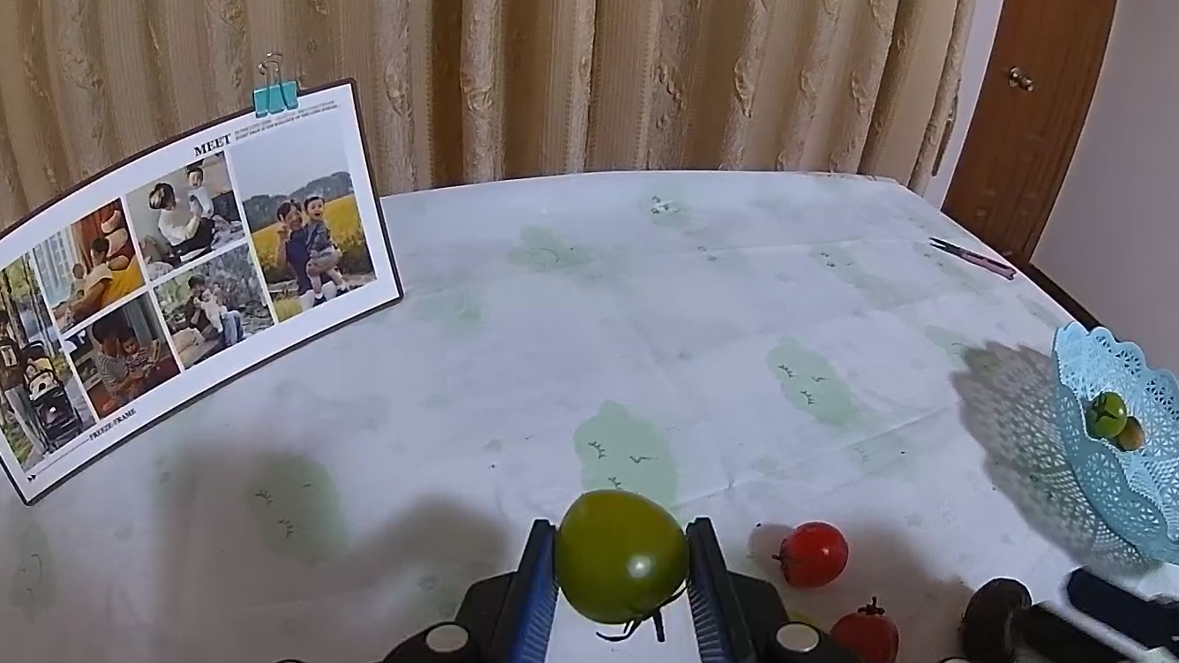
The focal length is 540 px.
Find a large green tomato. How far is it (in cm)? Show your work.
Pixel: (621, 556)
Edge pixels: (558, 528), (680, 591)
Span in the image = sqrt((680 - 558)^2 + (591 - 528)^2) = 137 px
True span: about 3.0 cm
Distance = focal length * true span / span in the image = 540 * 3.0 / 137 = 11.8 cm
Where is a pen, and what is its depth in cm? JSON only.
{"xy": [972, 258], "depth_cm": 46.5}
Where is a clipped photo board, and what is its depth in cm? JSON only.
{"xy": [169, 274], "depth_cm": 21.2}
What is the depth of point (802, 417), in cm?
27.6
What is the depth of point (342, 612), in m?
0.179
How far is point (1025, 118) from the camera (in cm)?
132.8
